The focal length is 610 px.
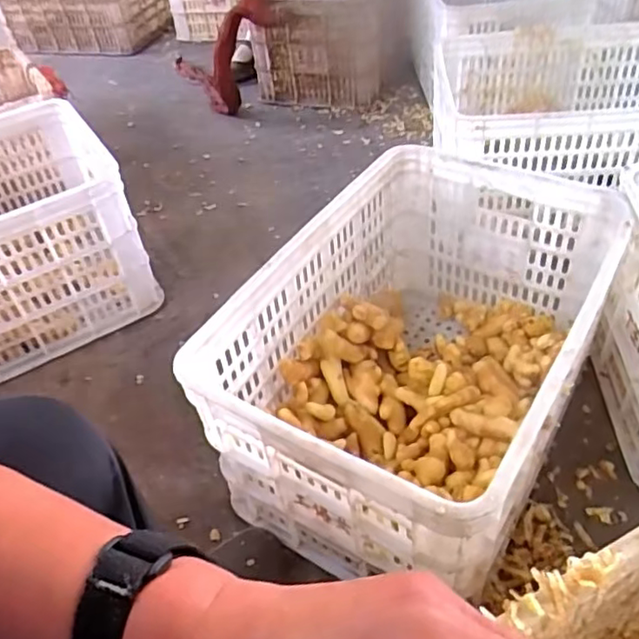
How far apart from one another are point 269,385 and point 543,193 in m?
0.459

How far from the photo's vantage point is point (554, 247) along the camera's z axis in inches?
34.59

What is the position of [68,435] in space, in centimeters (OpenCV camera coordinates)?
(-16.0, 7.4, 39.4)

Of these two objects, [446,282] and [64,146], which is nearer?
[446,282]

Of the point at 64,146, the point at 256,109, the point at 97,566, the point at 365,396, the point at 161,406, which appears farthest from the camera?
the point at 256,109

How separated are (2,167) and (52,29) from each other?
3.729ft

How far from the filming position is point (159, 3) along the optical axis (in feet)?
6.535

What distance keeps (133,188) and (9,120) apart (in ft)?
1.169

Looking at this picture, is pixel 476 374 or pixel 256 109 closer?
pixel 476 374

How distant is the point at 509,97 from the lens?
1269 mm

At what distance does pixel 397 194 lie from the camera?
0.953 metres

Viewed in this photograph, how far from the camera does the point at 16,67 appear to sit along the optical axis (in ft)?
4.491

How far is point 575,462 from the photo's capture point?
33.53 inches

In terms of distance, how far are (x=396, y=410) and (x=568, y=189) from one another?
14.92 inches

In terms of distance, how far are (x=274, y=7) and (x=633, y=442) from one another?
1275 mm

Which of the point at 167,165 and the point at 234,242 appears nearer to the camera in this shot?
the point at 234,242

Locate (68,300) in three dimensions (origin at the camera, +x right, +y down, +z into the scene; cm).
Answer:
(-42.1, -3.3, 103.0)

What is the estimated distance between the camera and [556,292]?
3.022 ft

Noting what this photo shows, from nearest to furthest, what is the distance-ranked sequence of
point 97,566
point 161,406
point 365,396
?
point 97,566, point 365,396, point 161,406

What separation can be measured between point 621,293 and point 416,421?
0.331 meters

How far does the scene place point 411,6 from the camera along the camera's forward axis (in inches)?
59.48

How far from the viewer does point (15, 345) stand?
1.015m

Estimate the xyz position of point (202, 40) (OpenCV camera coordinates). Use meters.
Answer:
(-0.398, -0.947, 2.038)
